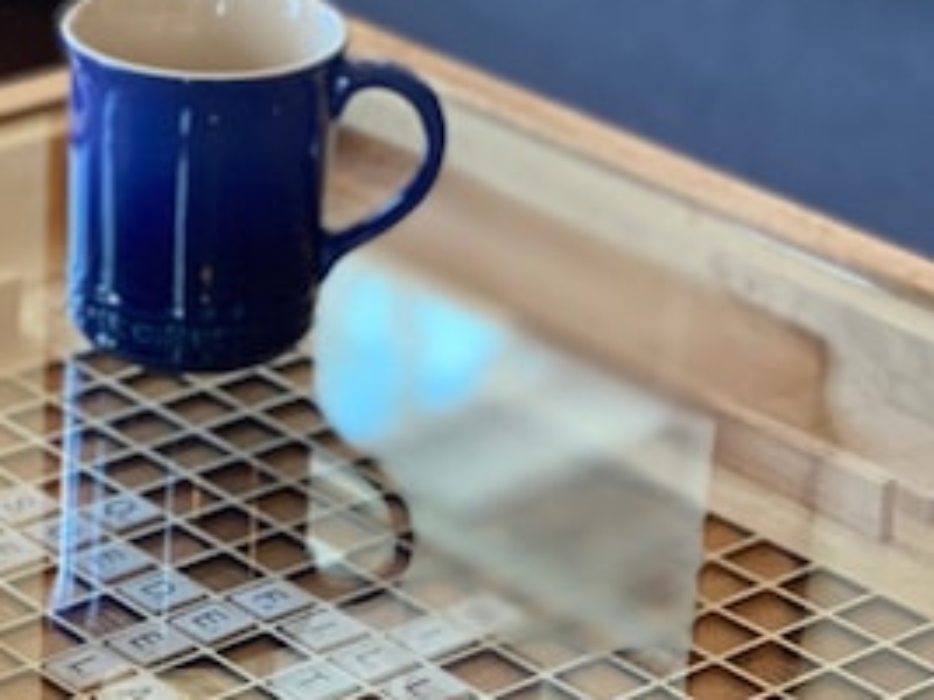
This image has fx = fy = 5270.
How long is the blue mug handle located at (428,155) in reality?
0.06 meters.

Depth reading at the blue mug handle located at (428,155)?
1.54 meters.

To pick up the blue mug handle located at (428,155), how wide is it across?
0.03 meters.

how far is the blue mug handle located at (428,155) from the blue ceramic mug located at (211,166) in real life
0.08 meters.

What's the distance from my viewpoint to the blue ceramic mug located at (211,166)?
1.49 meters.

